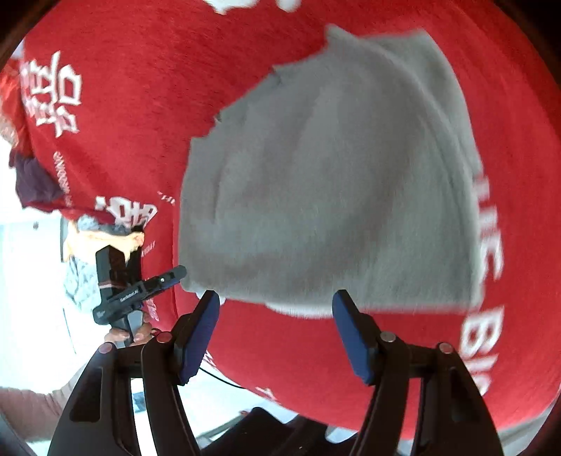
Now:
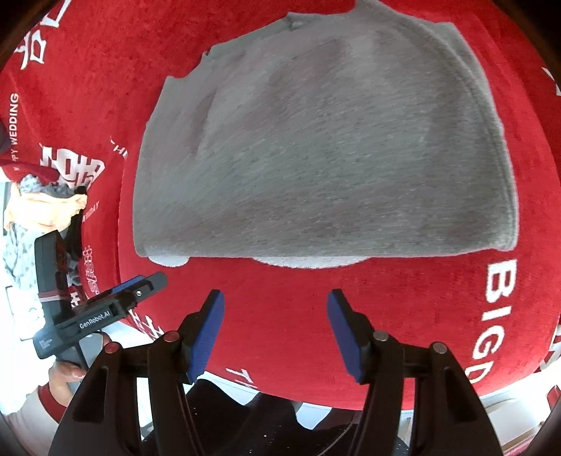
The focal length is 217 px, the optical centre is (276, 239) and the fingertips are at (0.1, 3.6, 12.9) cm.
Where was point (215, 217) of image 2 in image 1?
[235, 266]
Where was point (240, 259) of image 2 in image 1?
[257, 304]
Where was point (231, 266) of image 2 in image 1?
[252, 310]
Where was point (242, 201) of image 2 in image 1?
[253, 257]
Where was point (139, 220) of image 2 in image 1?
[185, 261]
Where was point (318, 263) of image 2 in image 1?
[311, 311]
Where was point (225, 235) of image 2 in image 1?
[243, 282]
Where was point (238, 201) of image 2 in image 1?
[251, 257]
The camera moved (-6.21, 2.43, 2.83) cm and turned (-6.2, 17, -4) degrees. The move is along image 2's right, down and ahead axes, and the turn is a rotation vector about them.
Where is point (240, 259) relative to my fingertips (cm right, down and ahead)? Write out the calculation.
In image 1: (257, 304)
Lens distortion: small
Corrected for the turn = (257, 304) rotated by (6.2, -17, 4) degrees = (186, 279)
Shift in x = 186 − 240 = -54 px
Pixels from centre = 186 − 276 = -90 px
Depth = (focal length × move right − pixels from centre × move ahead) ÷ shift = (217 × (-6.21) − (-90) × 2.83) ÷ (-54) = (-1347.57 − (-254.7)) ÷ (-54) = -1092.87 ÷ (-54) = 20.2 cm
Right of the camera = (x − centre x) × depth ÷ focal length = (240 − 276) × 20.2 ÷ 217 = -3.4 cm
Down from the camera = (y − centre y) × depth ÷ focal length = (259 − 239) × 20.2 ÷ 217 = 1.9 cm
From the fingertips = (right, down, depth) − fingertips = (-3.4, 1.9, 20.2) − (0.1, 3.6, 12.9) = (-3.5, -1.7, 7.3) cm
Between the fingers? no
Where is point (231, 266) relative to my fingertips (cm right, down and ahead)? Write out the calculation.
In image 1: (252, 310)
Lens distortion: small
Corrected for the turn = (252, 310) rotated by (6.2, -17, 4) degrees = (180, 285)
Shift in x = 180 − 231 = -51 px
Pixels from centre = 180 − 276 = -96 px
Depth = (focal length × move right − pixels from centre × move ahead) ÷ shift = (217 × (-6.21) − (-96) × 2.83) ÷ (-51) = (-1347.57 − (-271.68)) ÷ (-51) = -1075.89 ÷ (-51) = 21.1 cm
Right of the camera = (x − centre x) × depth ÷ focal length = (231 − 276) × 21.1 ÷ 217 = -4.4 cm
Down from the camera = (y − centre y) × depth ÷ focal length = (266 − 239) × 21.1 ÷ 217 = 2.6 cm
From the fingertips = (right, down, depth) − fingertips = (-4.4, 2.6, 21.1) − (0.1, 3.6, 12.9) = (-4.5, -1.0, 8.2) cm
Between the fingers? no
